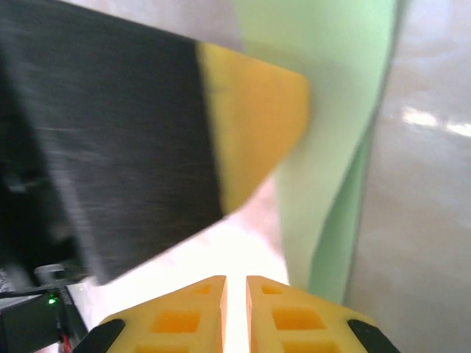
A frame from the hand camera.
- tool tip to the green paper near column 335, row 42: 8.1 cm
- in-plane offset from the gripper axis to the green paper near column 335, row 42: right by 2.8 cm, up by 7.2 cm
